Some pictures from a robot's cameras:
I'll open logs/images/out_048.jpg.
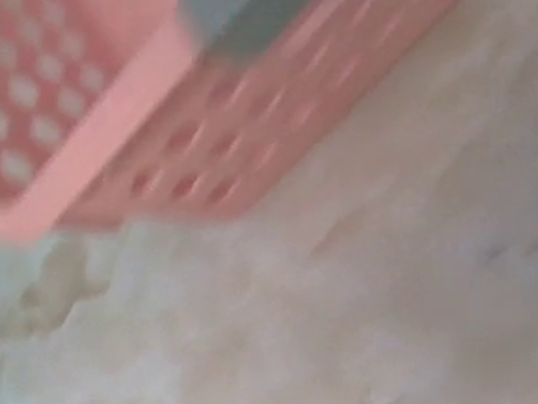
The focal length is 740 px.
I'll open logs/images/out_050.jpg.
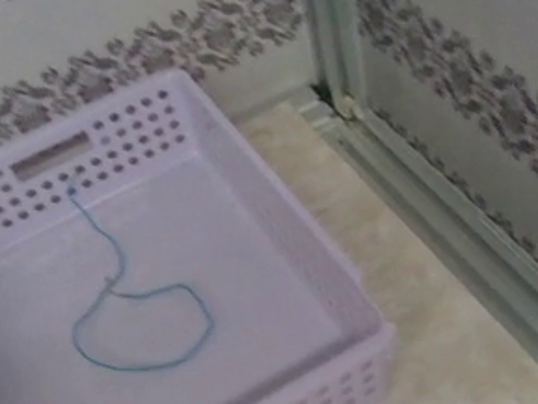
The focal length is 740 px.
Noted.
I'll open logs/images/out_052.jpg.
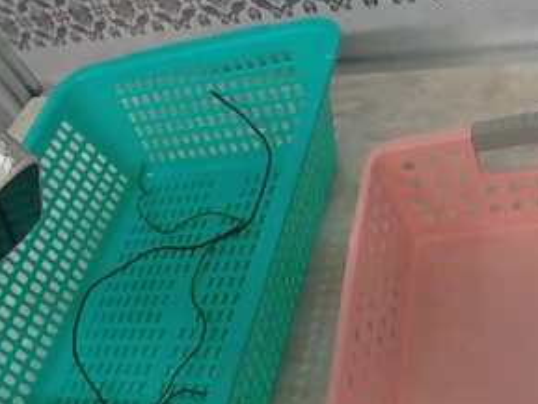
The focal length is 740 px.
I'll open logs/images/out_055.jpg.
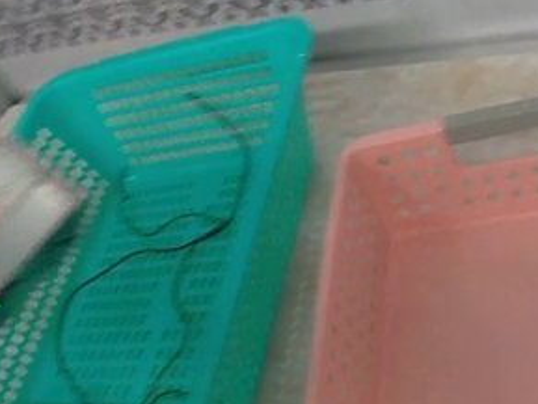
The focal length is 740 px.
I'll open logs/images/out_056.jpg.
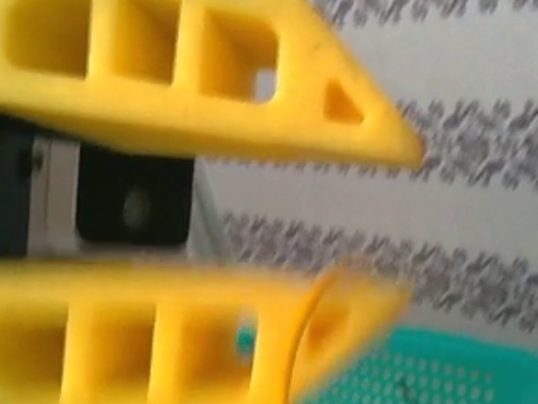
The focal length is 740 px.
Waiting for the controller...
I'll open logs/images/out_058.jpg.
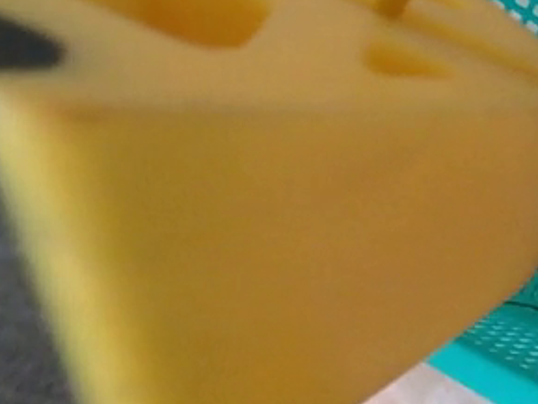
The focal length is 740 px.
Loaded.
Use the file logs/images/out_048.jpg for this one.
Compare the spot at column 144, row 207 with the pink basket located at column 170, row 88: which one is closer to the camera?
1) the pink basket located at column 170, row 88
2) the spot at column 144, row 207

1)

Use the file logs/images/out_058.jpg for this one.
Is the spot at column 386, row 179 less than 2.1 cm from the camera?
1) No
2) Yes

1)

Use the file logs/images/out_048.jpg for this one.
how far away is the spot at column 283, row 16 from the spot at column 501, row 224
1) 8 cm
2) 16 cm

1)

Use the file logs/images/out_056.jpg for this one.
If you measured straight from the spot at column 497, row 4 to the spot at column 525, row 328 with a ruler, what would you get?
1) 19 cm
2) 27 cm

2)

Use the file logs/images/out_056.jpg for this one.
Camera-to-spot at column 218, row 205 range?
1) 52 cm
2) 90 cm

2)

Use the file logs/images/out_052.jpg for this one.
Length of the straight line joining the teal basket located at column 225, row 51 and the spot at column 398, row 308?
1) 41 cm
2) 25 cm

2)

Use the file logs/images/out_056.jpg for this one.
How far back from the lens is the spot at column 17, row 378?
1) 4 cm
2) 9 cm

2)

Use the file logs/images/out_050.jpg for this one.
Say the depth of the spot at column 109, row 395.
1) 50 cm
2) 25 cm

1)

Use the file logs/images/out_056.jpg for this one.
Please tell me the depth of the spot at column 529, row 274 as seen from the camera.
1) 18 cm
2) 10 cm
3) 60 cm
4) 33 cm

3)

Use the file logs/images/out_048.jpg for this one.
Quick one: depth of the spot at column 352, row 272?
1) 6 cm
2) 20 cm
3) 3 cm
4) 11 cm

2)

